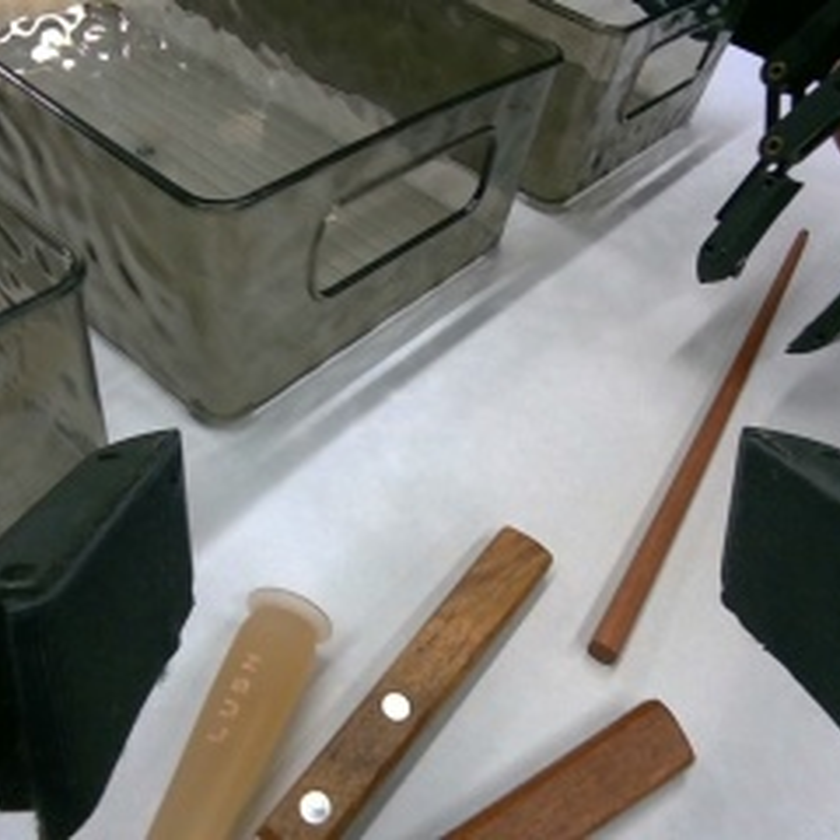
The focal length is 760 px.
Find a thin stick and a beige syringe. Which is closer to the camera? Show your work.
Thin stick: at (614, 628), depth ≈ 19.2 cm
Beige syringe: at (257, 691), depth ≈ 15.8 cm
Comparison: 15.8 < 19.2
Closer to the camera: beige syringe
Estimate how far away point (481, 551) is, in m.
0.208
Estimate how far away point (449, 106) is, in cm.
21.1
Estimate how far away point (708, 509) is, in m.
0.231
